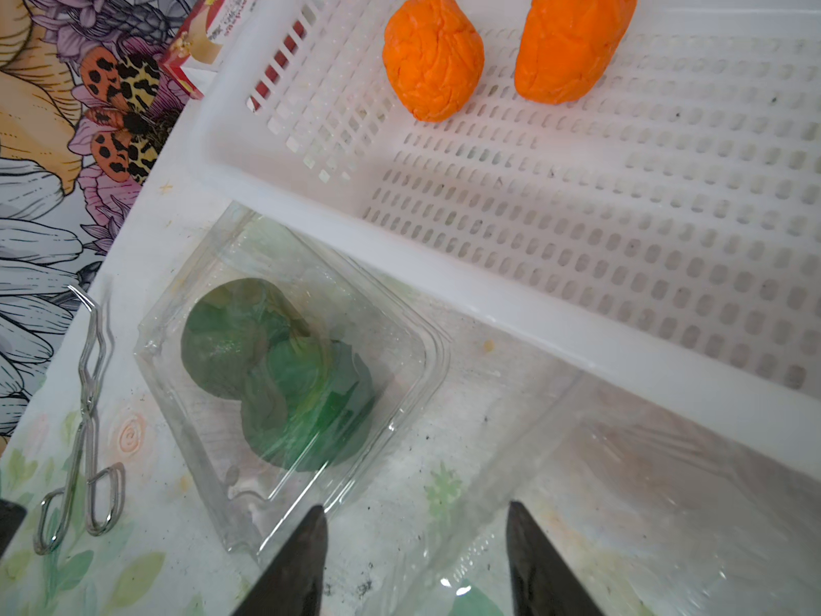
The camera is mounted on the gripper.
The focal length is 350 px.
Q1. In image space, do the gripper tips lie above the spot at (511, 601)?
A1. yes

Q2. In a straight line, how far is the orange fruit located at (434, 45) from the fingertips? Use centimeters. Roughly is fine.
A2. 25cm

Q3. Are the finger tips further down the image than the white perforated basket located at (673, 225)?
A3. yes

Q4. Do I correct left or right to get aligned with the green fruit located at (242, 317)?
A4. left

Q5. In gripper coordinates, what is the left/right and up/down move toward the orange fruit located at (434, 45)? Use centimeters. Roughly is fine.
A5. 1cm right and 14cm up

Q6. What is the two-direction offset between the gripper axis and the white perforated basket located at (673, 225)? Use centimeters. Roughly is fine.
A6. 14cm right and 5cm up

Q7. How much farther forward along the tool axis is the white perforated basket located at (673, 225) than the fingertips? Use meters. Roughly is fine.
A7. 0.12m

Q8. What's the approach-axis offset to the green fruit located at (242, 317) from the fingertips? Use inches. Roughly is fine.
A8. 5in

